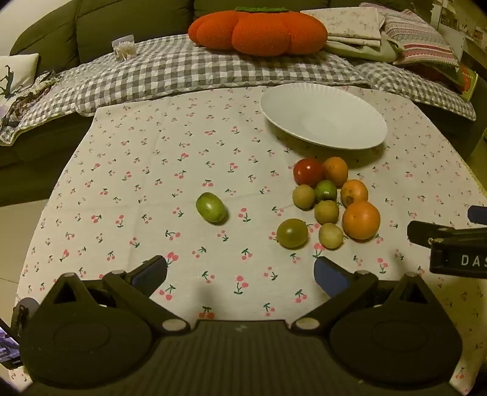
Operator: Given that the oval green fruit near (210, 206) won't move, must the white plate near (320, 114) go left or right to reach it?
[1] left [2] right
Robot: 1
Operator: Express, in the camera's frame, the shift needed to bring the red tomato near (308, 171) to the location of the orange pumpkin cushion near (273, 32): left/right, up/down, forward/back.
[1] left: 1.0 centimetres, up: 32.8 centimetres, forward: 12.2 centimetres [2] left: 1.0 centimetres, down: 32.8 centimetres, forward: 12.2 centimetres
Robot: 1
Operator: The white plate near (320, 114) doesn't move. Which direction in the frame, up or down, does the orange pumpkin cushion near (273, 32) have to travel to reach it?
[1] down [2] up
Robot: 1
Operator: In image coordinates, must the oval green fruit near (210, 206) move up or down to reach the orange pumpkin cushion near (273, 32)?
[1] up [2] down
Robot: 1
